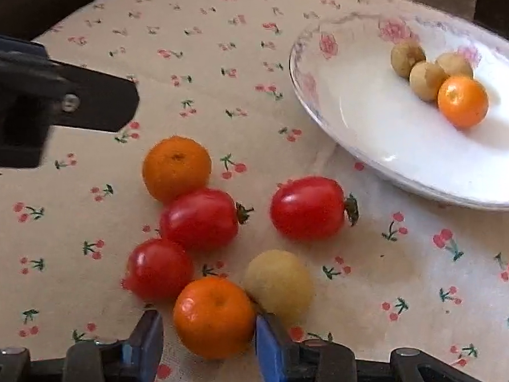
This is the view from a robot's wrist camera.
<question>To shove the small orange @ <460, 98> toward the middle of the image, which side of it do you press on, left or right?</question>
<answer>right</answer>
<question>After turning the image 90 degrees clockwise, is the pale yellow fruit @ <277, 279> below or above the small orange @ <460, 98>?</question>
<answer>above</answer>
